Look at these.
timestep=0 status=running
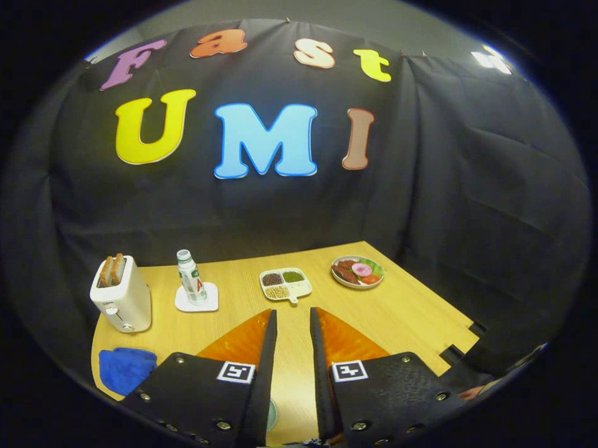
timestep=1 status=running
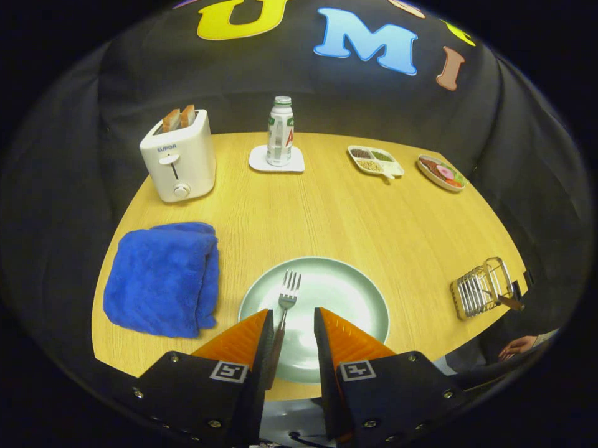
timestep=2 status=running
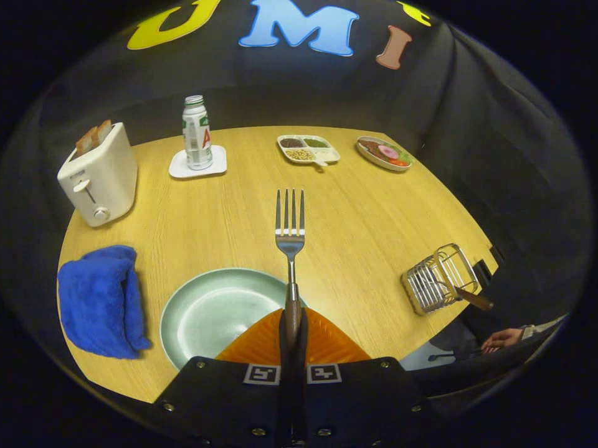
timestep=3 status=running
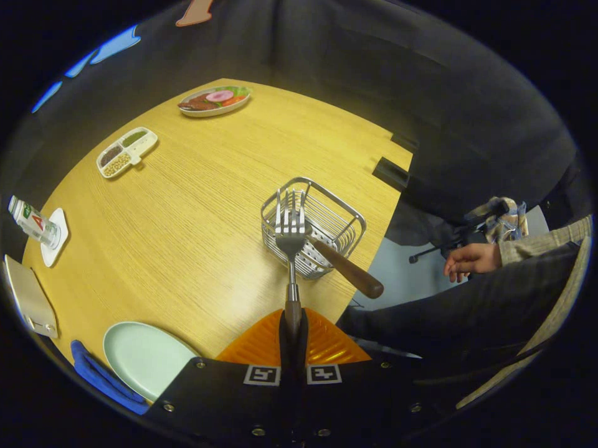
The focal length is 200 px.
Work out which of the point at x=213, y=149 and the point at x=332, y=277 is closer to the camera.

The point at x=332, y=277.

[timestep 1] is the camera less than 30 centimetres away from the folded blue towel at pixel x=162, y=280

Yes.

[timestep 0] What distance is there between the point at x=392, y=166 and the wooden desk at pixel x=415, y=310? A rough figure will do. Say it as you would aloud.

Seventy-eight centimetres.

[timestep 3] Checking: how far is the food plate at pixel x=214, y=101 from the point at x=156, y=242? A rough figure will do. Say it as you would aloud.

Forty-seven centimetres.

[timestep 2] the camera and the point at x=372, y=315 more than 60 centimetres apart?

No.

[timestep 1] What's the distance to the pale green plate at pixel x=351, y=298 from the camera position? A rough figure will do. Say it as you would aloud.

Twenty-seven centimetres.

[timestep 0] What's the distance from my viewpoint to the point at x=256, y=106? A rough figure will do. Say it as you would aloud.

Fifty-eight centimetres.

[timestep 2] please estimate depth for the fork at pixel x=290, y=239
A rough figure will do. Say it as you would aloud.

Seventeen centimetres.

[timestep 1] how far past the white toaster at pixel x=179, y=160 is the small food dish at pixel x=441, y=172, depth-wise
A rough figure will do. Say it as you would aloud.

Twenty-nine centimetres.

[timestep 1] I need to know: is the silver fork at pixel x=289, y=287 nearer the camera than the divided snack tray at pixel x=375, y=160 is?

Yes.

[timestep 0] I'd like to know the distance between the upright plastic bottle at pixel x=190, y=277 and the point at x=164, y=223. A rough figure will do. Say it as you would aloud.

Thirty centimetres.

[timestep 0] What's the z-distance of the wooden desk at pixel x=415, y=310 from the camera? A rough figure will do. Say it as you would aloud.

Fifty-two centimetres.

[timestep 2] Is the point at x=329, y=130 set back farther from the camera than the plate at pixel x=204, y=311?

Yes.

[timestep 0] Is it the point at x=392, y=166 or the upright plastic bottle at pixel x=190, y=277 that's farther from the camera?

The point at x=392, y=166.

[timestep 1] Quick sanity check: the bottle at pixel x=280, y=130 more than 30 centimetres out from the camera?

Yes.

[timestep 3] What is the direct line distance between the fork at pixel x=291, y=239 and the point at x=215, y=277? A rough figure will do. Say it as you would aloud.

Fifteen centimetres.

